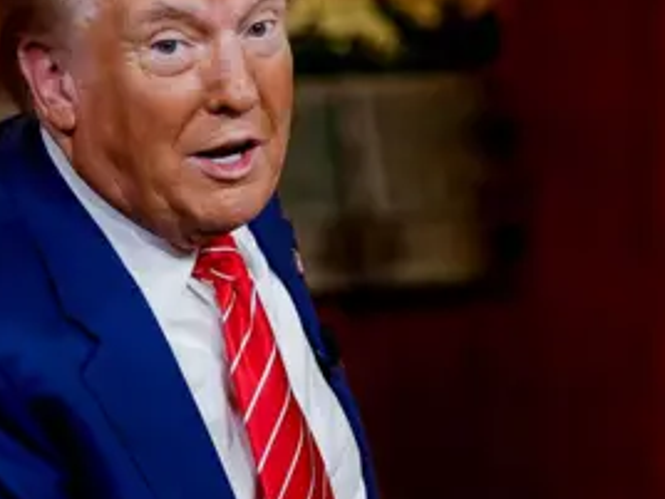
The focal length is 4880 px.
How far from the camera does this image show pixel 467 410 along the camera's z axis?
968 centimetres

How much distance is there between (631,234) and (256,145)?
19.2ft

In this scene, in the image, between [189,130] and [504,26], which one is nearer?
[189,130]

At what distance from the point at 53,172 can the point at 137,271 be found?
0.10 meters

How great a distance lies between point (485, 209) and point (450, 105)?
0.93 ft

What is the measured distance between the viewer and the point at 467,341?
31.6 feet

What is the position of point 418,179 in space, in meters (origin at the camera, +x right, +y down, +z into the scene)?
(0.16, -0.13, 9.06)

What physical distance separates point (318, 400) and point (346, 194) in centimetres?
510

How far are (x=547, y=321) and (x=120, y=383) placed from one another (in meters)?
6.26

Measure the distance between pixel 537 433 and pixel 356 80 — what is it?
1018 millimetres

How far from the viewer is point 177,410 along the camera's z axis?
327 cm

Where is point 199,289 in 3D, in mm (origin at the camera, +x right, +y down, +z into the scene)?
(-95, 28, 3483)

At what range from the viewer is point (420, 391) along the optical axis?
32.0 ft

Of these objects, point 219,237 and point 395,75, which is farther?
point 395,75

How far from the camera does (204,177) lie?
335 centimetres

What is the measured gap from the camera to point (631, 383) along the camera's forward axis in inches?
365

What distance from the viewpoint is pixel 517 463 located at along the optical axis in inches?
378

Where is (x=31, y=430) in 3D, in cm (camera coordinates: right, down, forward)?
(-20, 12, 317)

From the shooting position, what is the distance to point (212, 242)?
3490mm

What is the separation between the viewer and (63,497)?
3.20 meters

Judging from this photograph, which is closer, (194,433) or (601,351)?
(194,433)
